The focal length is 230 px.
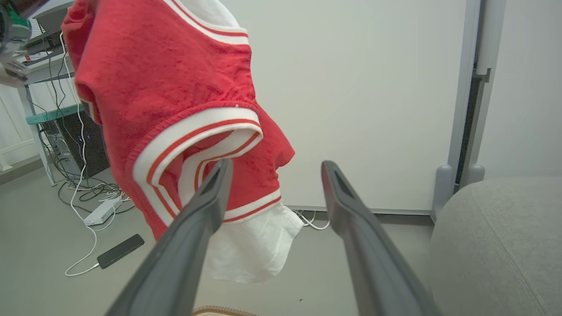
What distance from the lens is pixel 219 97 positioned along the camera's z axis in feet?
0.510

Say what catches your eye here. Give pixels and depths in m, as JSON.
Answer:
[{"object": "seat", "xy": [506, 248], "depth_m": 0.276}]

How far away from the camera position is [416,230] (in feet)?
2.507

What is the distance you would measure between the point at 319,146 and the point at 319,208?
24.4 centimetres

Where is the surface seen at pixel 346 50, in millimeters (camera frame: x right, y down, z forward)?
(172, -284, 589)

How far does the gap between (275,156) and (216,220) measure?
137 millimetres

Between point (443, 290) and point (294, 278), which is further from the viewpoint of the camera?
point (294, 278)

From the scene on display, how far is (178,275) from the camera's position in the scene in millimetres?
60

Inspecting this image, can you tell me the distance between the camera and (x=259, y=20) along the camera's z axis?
609mm

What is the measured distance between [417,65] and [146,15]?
2.051 ft

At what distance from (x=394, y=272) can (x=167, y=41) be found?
16.6 cm

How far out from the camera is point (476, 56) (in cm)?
52.9

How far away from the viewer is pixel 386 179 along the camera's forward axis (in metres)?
0.717

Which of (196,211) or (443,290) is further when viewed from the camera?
(443,290)

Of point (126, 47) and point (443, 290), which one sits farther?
point (443, 290)

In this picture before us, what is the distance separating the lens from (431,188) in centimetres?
69.2

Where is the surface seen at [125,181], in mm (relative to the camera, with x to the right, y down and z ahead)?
(-105, 16, 149)

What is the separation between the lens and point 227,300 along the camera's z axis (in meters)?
0.632
